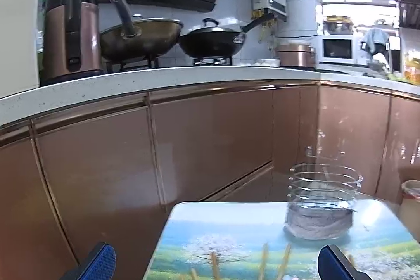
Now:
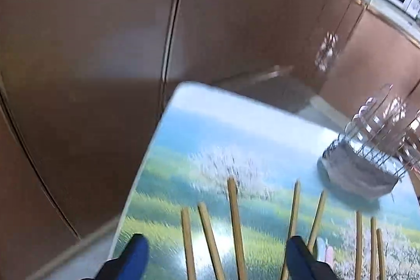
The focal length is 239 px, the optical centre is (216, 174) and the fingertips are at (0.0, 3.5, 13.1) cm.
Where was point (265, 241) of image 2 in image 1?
out of view
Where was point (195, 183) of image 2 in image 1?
[188, 260]
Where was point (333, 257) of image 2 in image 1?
out of view
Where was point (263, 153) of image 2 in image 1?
[237, 232]
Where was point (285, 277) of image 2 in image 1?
out of view
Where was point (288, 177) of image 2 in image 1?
[257, 244]
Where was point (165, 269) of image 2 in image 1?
out of view
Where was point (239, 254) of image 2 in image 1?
out of view
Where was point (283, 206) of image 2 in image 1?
[254, 262]
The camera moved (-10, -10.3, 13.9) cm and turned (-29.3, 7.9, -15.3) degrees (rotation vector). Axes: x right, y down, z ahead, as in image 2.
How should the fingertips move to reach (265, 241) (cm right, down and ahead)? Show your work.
Same point in image 1: out of view, so can't triangulate
Estimated depth ≈ 28.3 cm
Right of the camera ≈ 6.0 cm
Down from the camera ≈ 8.2 cm
From the fingertips = (right, down, depth) - fingertips = (6.0, 8.2, 28.3) - (0.0, 3.5, 13.1) = (6.0, 4.7, 15.2) cm
Would the fingertips close on that exact spot? no
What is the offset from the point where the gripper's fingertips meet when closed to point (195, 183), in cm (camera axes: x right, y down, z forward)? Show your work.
Same point in image 1: (188, 260)
Lens distortion: too large to triangulate
Estimated depth ≈ 30.6 cm
Right of the camera = (x - centre x) × depth / focal length = (195 - 216) × 30.6 / 239 = -2.7 cm
Down from the camera = (y - centre y) × depth / focal length = (183 - 174) × 30.6 / 239 = 1.2 cm
From the fingertips = (right, down, depth) - fingertips = (-2.7, 1.2, 30.6) - (0.0, 3.5, 13.1) = (-2.7, -2.3, 17.5) cm
Would the fingertips close on that exact spot? no
